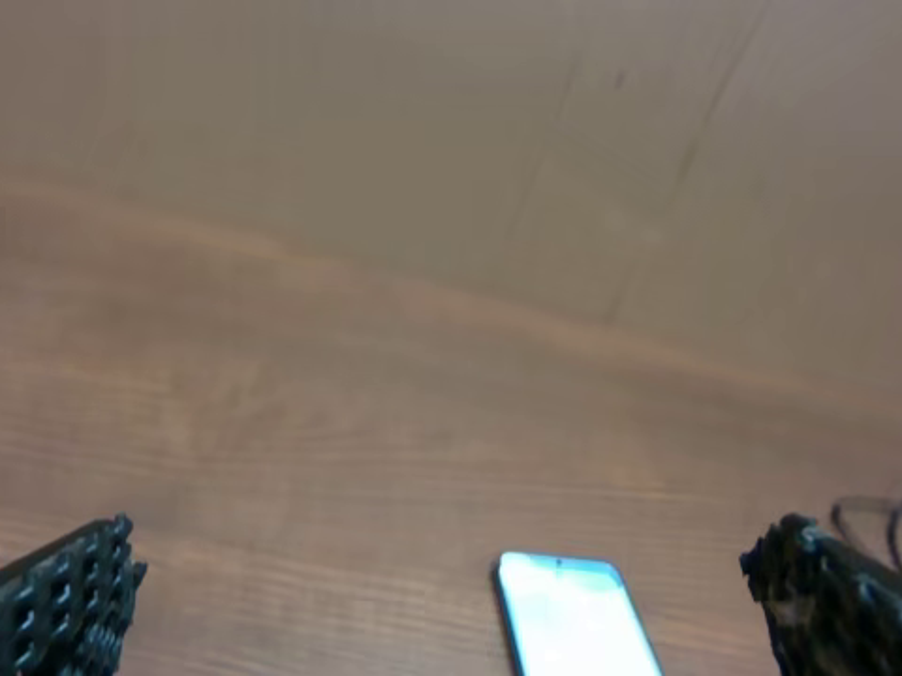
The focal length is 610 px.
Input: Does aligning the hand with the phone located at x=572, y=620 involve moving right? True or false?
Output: True.
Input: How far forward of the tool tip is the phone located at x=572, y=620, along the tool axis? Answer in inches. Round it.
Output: 6 inches from the fingertips.
